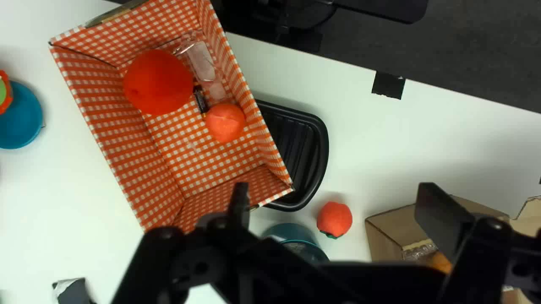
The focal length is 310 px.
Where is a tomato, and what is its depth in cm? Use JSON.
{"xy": [158, 83], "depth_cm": 37.5}
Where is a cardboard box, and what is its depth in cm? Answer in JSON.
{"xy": [395, 233], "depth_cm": 43.9}
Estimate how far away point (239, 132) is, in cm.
41.1
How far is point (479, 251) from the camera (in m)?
0.092
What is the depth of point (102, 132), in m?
0.356
